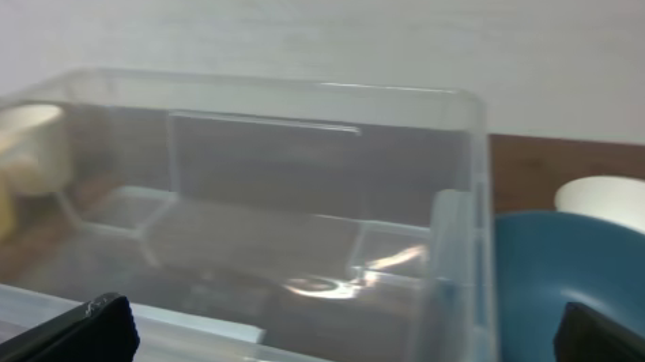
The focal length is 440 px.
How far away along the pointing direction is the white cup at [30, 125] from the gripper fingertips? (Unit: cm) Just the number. 29.4
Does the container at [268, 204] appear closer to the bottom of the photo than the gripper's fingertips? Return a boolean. False
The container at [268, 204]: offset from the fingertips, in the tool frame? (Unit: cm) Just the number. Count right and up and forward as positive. (-7.1, -13.8, 31.2)
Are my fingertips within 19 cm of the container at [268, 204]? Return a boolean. False
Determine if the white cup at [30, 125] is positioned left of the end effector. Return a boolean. True
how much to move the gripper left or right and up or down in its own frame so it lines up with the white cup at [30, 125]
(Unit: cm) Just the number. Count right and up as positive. (-27.3, -5.0)
